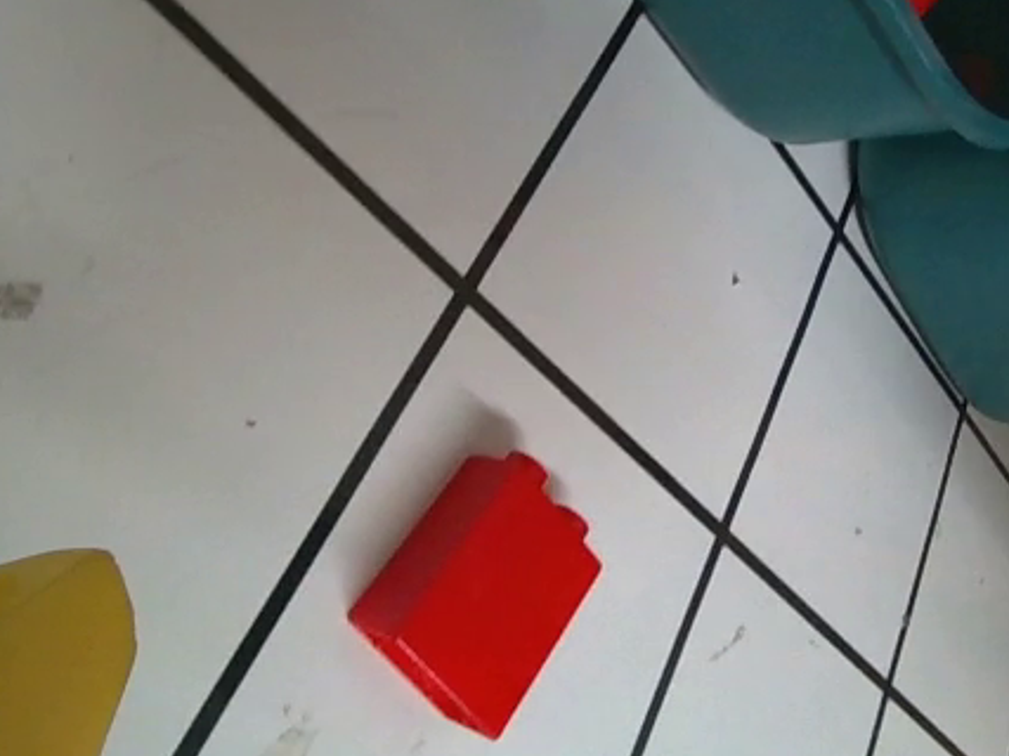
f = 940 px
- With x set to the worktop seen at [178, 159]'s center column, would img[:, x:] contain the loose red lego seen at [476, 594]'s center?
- yes
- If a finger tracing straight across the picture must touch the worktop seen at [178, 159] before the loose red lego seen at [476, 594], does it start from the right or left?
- left
